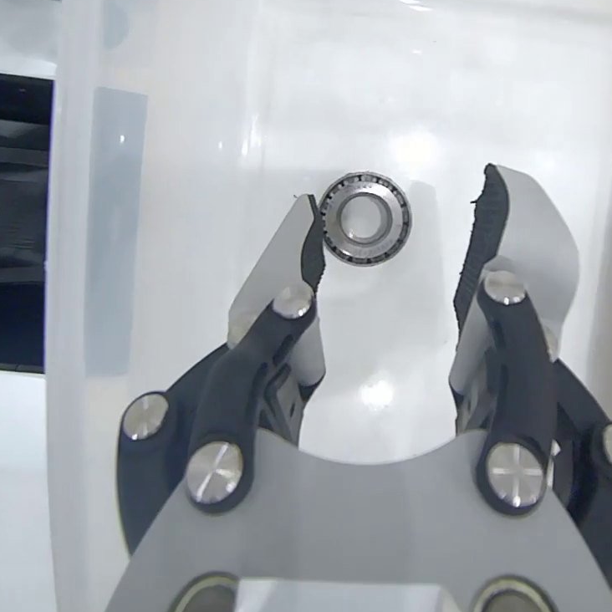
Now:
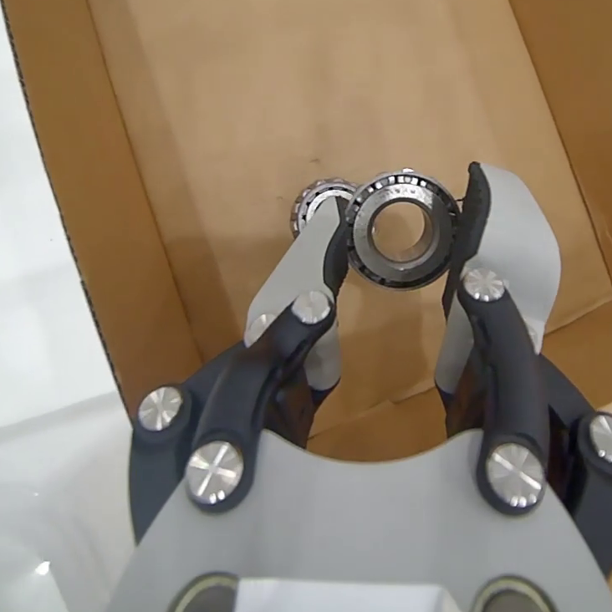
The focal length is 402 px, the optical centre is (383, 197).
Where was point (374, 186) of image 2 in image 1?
moved
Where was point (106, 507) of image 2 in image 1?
[546, 107]
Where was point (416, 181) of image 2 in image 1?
moved
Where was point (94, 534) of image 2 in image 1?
[524, 127]
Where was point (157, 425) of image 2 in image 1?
on the gripper
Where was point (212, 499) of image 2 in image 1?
on the gripper
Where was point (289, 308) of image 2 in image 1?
on the gripper
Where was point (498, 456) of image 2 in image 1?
on the gripper
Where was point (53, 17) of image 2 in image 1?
out of view
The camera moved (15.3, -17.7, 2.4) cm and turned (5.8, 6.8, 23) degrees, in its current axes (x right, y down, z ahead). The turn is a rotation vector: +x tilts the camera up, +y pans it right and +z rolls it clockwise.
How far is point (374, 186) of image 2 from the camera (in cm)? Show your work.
Match in image 1: it moved, so can't triangulate
Depth by eye: about 11.9 cm
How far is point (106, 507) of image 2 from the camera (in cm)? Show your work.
Match in image 1: (546, 107)
Lens distortion: too large to triangulate
Depth by eye: about 16.2 cm
